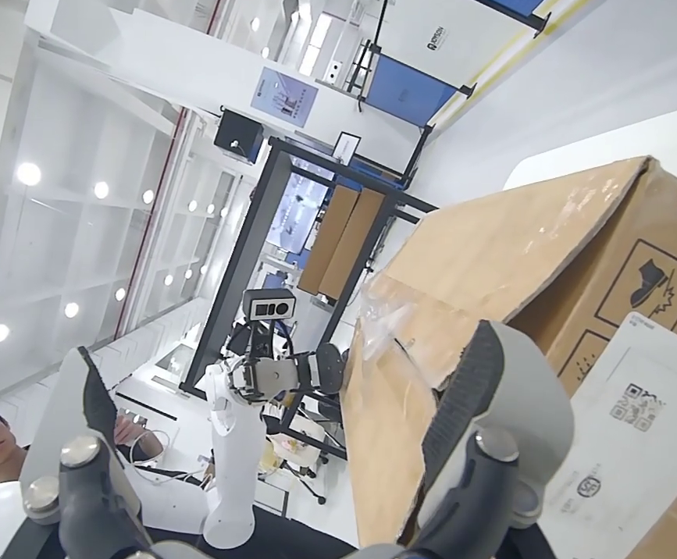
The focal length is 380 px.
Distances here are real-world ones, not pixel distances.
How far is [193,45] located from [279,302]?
4329mm

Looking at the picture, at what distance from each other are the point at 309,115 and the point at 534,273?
438.6cm

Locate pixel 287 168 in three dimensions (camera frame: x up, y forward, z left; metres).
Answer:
(0.315, 1.117, 0.151)

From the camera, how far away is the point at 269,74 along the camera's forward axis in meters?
4.041

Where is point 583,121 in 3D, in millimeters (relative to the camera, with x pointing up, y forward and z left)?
(680, 1752, -1064)

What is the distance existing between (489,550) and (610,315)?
5.31 inches

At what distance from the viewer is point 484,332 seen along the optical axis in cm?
9.9

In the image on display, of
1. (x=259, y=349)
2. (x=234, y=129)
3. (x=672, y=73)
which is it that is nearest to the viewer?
(x=259, y=349)

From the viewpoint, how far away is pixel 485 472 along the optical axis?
7.0 cm

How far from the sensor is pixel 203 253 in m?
5.995

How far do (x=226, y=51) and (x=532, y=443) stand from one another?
4.611 meters

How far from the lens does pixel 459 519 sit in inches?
2.49

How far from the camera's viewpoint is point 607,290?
0.526 feet

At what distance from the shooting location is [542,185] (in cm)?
22.3

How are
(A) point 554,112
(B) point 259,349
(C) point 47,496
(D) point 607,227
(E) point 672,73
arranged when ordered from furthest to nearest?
(A) point 554,112 → (E) point 672,73 → (B) point 259,349 → (D) point 607,227 → (C) point 47,496

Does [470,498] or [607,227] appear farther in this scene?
[607,227]

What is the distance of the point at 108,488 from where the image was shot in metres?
0.064

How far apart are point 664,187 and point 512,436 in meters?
0.137

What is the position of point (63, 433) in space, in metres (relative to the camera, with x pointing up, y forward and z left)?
(-0.035, 0.076, 0.062)

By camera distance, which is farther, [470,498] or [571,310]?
[571,310]

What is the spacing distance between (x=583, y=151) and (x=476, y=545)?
1.911ft

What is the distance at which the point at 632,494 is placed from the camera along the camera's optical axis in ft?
0.568

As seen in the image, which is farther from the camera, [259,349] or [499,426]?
[259,349]
